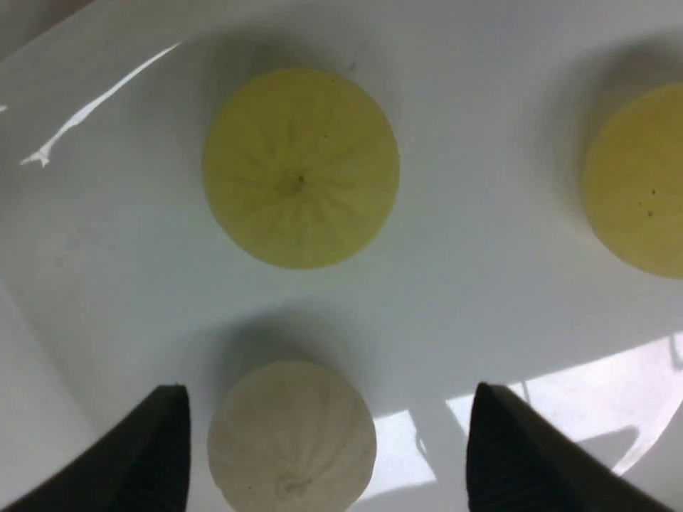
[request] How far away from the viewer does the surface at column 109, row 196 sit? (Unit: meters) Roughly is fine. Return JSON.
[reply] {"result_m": 0.20}
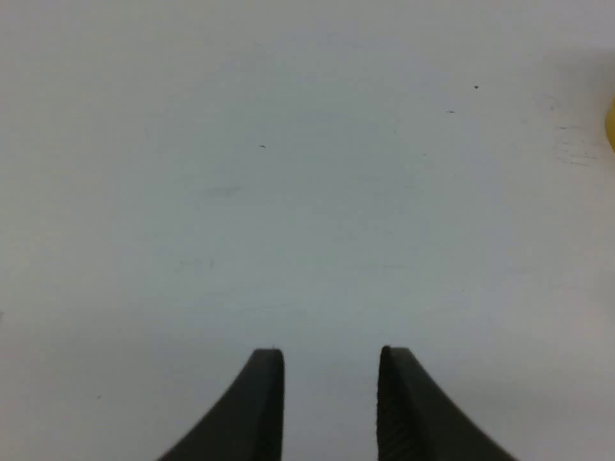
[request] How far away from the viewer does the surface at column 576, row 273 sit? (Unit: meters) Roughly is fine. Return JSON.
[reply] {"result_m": 0.31}
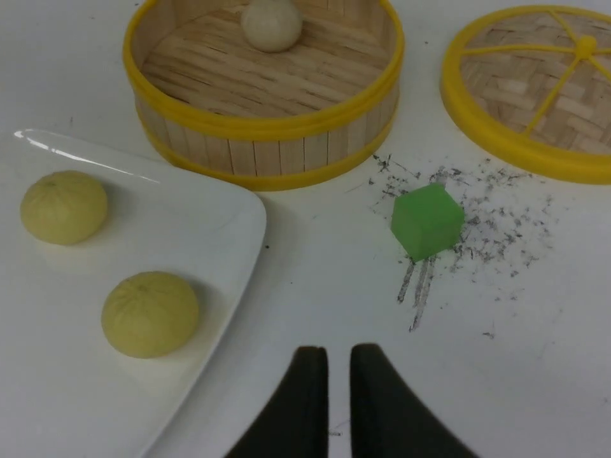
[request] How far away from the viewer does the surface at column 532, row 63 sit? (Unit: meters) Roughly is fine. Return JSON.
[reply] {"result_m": 0.49}
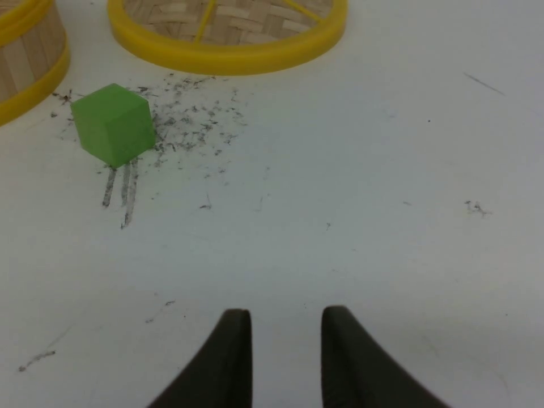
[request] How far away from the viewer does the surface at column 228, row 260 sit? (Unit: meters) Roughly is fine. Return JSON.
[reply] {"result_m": 0.27}
